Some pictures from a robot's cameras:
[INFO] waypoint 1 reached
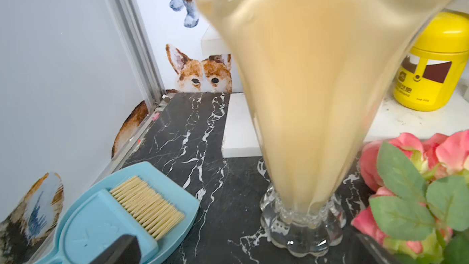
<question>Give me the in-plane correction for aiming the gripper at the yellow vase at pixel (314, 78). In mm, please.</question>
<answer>33 mm right, then 55 mm up</answer>
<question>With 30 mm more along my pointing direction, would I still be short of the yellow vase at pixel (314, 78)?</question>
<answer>yes</answer>
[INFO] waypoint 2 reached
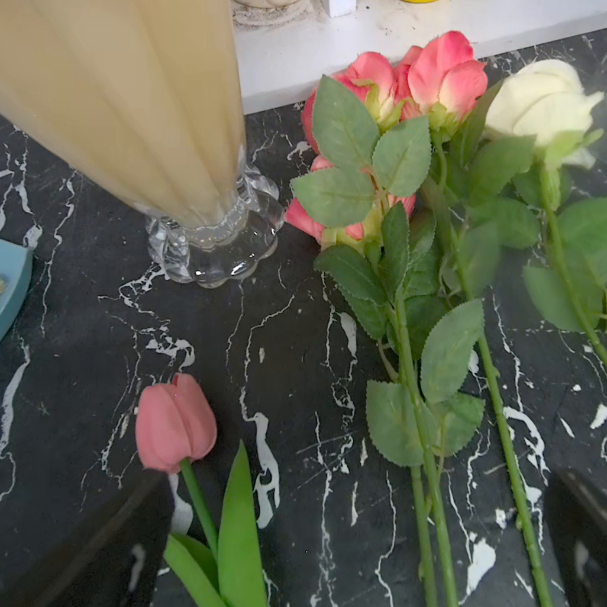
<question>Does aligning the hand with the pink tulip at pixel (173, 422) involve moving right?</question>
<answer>no</answer>
